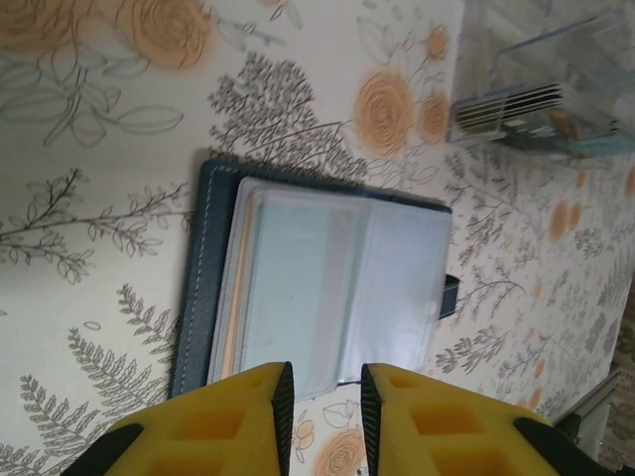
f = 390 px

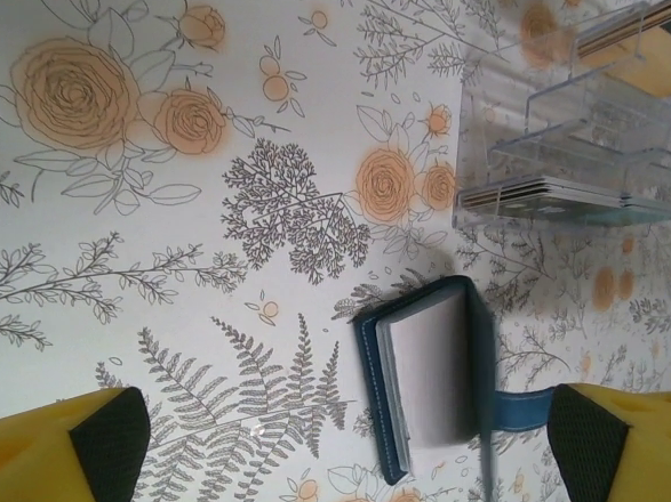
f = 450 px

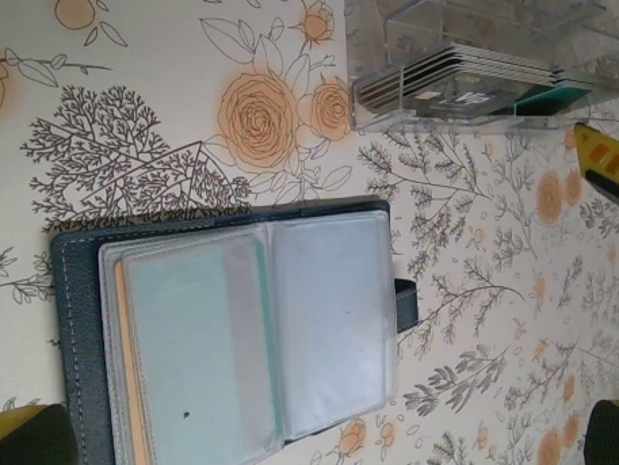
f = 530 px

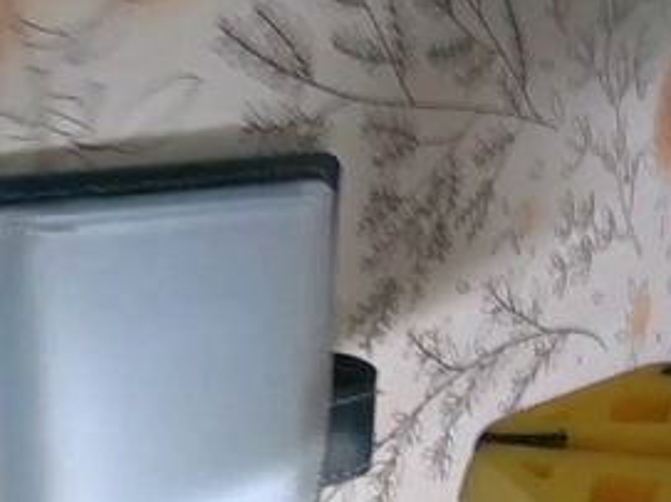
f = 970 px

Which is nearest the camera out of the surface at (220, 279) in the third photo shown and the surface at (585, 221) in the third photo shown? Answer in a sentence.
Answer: For the surface at (220, 279) in the third photo shown versus the surface at (585, 221) in the third photo shown, closer to the camera is the surface at (220, 279) in the third photo shown.
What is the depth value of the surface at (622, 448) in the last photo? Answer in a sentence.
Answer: The camera is separated from the surface at (622, 448) in the last photo by 16.4 centimetres.
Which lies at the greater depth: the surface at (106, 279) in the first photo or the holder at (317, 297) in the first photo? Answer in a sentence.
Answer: Of the surface at (106, 279) in the first photo and the holder at (317, 297) in the first photo, the one farther from the camera is the holder at (317, 297) in the first photo.
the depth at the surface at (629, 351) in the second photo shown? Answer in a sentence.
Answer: From where the picture was taken, the surface at (629, 351) in the second photo shown is about 42.2 centimetres away.
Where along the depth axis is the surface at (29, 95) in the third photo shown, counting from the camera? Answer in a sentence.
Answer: Along the camera's viewing axis, the surface at (29, 95) in the third photo shown is 16.4 centimetres out.
